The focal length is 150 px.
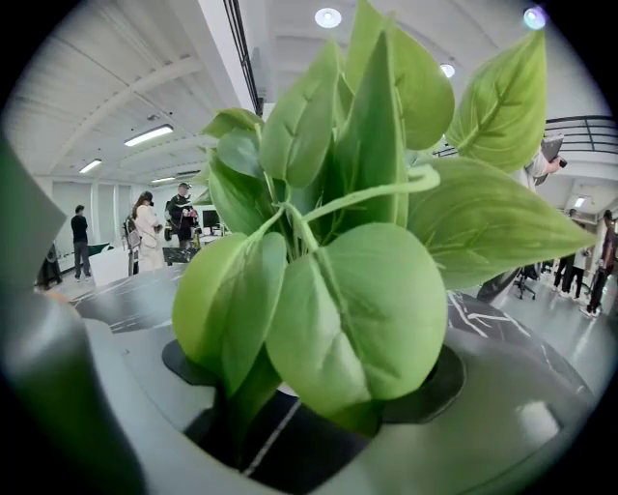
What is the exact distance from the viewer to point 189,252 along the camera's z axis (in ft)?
3.651

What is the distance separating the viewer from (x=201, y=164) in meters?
3.543

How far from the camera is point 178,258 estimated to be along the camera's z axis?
3.587 ft

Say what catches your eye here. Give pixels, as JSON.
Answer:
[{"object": "plant", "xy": [328, 242]}]
